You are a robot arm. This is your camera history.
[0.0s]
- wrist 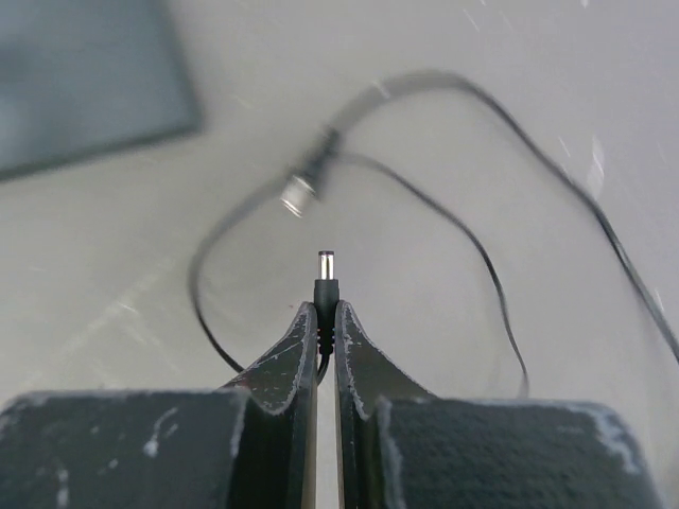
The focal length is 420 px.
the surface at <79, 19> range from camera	22 centimetres
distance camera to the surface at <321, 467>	27 centimetres
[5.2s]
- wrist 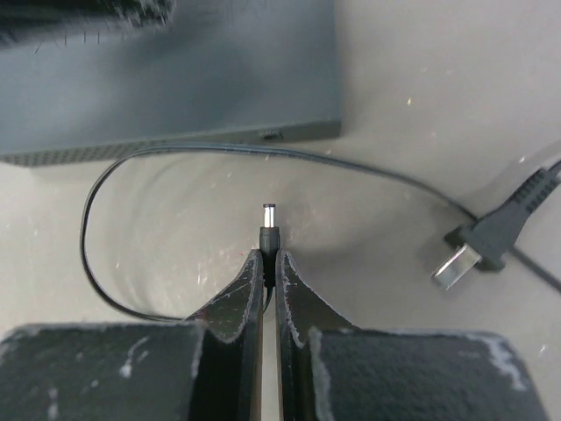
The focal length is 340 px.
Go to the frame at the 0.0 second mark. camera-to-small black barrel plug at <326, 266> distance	14 centimetres
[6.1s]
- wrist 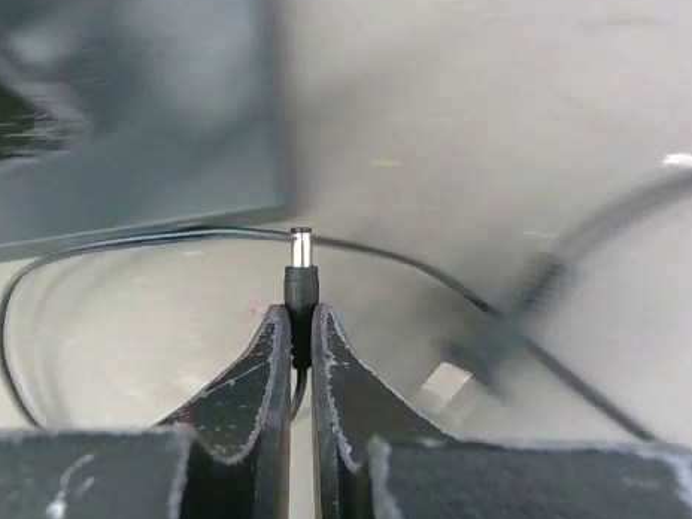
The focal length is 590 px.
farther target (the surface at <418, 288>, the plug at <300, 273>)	the surface at <418, 288>
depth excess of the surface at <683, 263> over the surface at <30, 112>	6 centimetres
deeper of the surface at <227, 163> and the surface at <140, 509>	the surface at <227, 163>
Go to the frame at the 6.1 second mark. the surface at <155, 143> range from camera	16 centimetres
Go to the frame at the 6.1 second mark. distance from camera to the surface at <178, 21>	16 centimetres
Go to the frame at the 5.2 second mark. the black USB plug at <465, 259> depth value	13 centimetres
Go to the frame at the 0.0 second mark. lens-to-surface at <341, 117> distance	27 centimetres
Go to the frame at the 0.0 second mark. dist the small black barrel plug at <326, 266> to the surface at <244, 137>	15 centimetres
